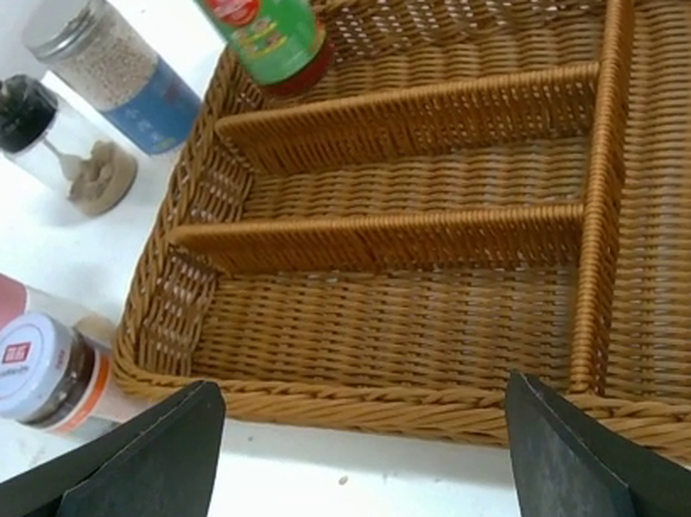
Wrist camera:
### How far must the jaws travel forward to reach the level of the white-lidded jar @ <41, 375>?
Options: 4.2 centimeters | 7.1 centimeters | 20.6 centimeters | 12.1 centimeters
12.1 centimeters

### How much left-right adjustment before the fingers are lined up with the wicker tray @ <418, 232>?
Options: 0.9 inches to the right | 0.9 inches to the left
0.9 inches to the right

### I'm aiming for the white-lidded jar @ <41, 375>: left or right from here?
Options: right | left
left

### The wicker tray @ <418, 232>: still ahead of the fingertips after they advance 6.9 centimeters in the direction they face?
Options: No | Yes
Yes

